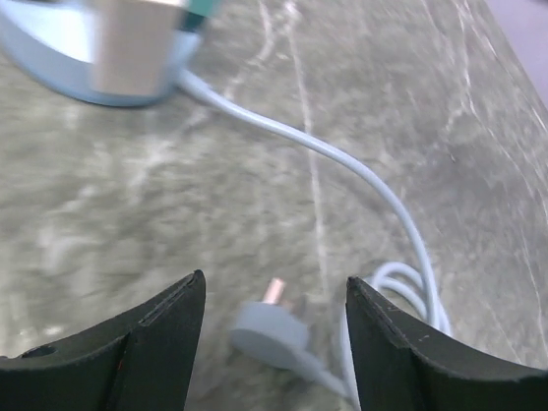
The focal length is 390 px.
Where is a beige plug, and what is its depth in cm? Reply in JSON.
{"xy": [135, 34], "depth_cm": 15.8}
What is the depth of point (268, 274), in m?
0.216
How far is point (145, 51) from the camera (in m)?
0.167
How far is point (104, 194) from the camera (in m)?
0.186
